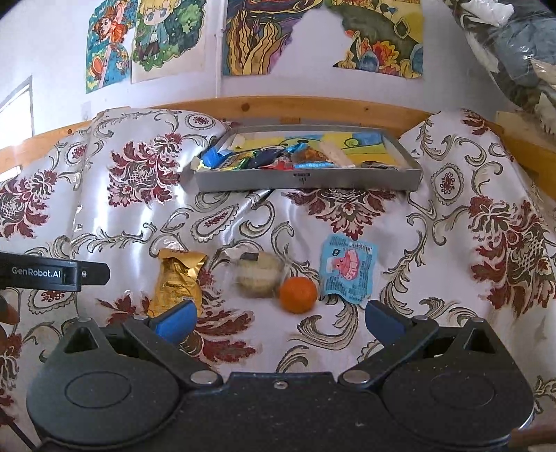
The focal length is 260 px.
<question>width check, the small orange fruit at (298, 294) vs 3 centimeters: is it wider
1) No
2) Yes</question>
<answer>2</answer>
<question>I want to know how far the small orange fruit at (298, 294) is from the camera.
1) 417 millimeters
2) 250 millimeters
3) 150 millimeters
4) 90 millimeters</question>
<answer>2</answer>
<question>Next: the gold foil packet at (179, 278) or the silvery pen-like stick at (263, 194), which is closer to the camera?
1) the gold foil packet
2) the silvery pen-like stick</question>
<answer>1</answer>
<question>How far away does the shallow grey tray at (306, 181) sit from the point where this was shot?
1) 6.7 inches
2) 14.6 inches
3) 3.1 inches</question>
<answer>2</answer>
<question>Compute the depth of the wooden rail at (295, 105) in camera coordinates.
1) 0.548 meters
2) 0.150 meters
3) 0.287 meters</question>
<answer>1</answer>
